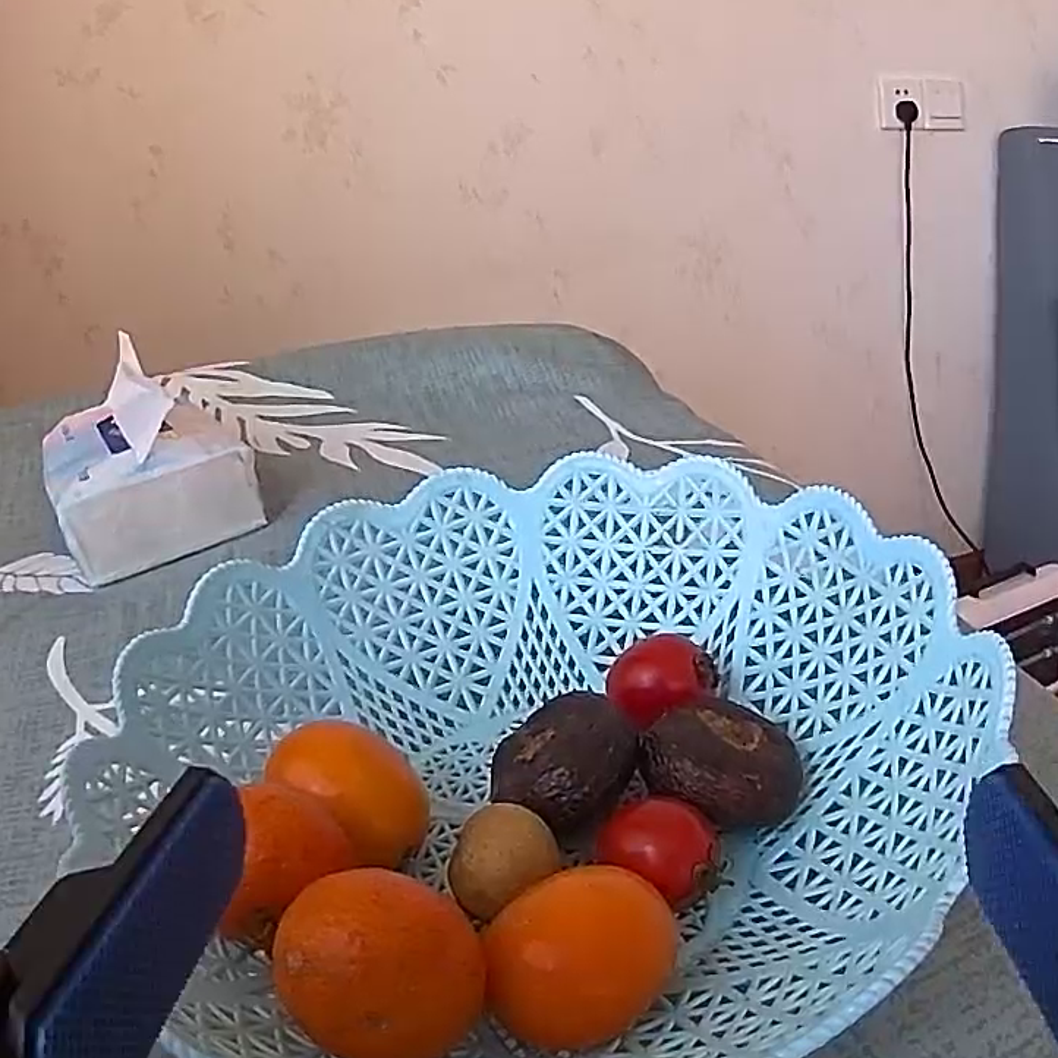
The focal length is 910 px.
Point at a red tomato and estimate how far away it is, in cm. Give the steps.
Pixel: (660, 837)
Edges: (612, 814), (713, 875)
Apparent size = √((713 - 612)² + (875 - 814)²) = 118 px
Actual size ≈ 2.6 cm
Depth = focal length × actual size / apparent size = 910 × 2.6 / 118 = 20.1 cm
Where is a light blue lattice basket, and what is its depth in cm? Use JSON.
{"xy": [431, 619], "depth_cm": 27.6}
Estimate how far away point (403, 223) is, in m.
1.136
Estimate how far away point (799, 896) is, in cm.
18.5
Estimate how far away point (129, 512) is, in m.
0.354
